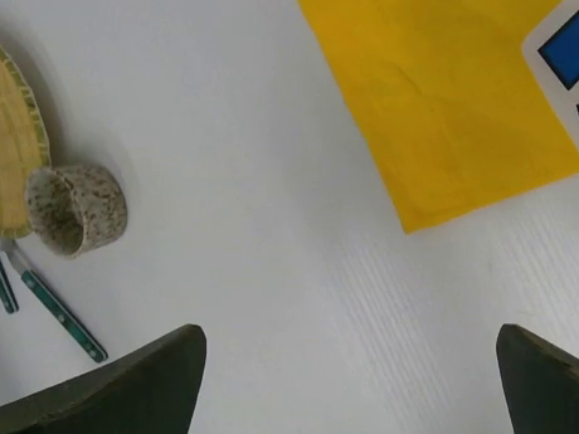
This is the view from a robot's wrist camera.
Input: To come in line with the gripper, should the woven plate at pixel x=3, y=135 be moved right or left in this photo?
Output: right
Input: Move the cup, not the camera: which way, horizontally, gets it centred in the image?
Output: right
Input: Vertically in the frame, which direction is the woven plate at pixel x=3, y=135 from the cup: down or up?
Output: up
